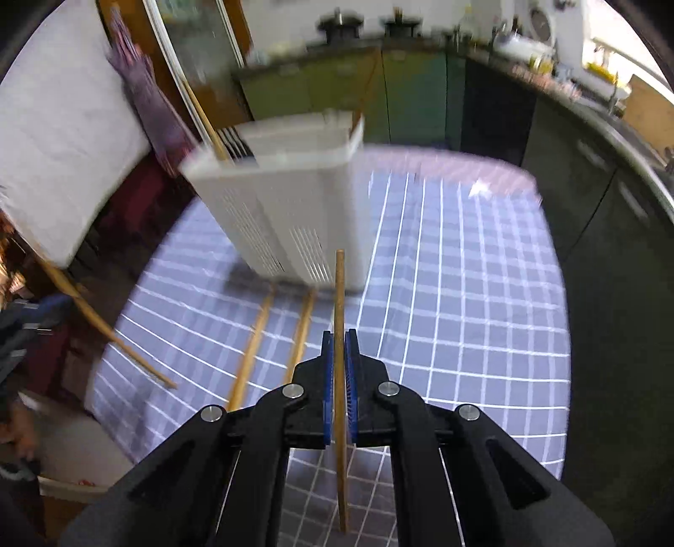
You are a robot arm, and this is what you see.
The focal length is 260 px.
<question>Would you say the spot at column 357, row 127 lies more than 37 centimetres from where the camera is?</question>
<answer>No.</answer>
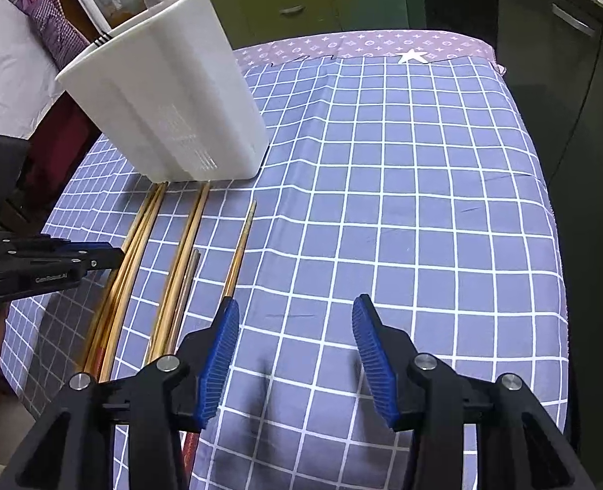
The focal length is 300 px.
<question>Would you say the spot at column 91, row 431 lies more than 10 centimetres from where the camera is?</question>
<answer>No.</answer>
